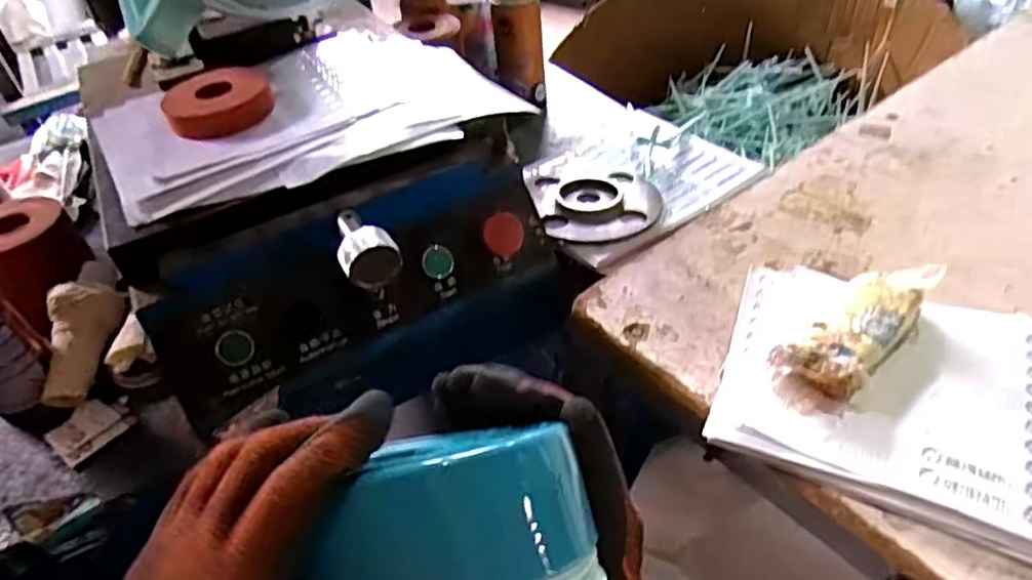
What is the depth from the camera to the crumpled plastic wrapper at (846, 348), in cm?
50.9
